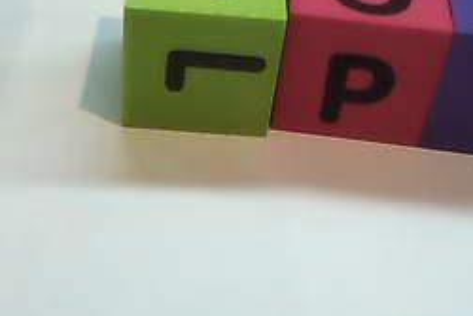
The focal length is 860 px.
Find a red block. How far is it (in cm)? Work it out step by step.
Pixel: (371, 27)
Edges: (288, 30), (448, 47)
Span in the image = sqrt((448 - 288)^2 + (47 - 30)^2) = 161 px
Physical span ≈ 4.9 cm
Distance = focal length * physical span / span in the image = 860 * 4.9 / 161 = 26.2 cm
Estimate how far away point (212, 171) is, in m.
0.27
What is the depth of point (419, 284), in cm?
24.4
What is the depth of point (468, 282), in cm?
24.6
